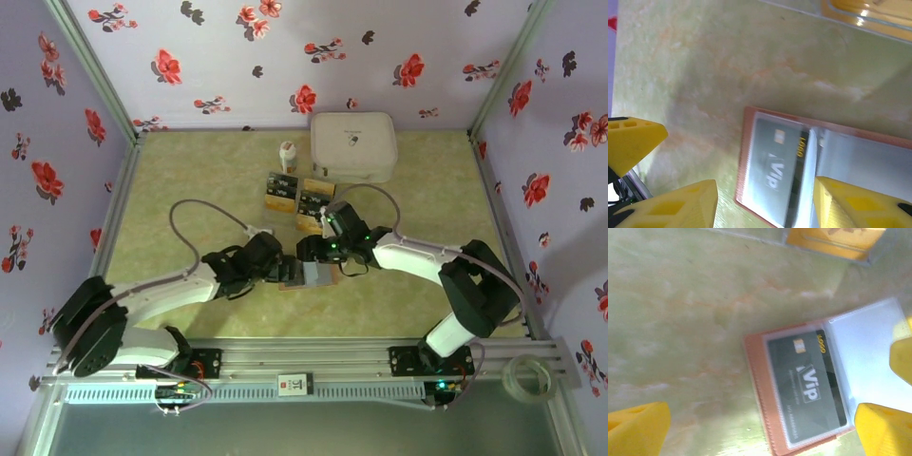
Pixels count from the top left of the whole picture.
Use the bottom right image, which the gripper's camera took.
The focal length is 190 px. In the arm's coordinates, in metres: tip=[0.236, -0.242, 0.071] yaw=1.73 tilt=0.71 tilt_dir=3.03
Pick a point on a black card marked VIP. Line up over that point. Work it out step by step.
Black card marked VIP: at (807, 387)
Going straight down, the gripper lands at: (745, 389)
Error right in the image ≈ 0.051 m
Error up in the image ≈ 0.003 m
Image right, in the arm's axes = (cos(yaw), sin(yaw)) = (cos(1.73), sin(1.73)) = (-0.159, 0.987)
Image up, in the arm's axes = (-sin(yaw), cos(yaw)) = (-0.987, -0.159)
Move = error right * image right + error up * image up = 0.051 * (-0.159, 0.987) + 0.003 * (-0.987, -0.159) = (-0.011, 0.050) m
New position = tip + move = (0.236, -0.242) + (-0.011, 0.050) = (0.225, -0.192) m
Distance to move = sqrt((-0.011)^2 + 0.050^2) = 0.051 m
Lined up before the move (within 0.02 m)? 0.051 >= 0.02, so no
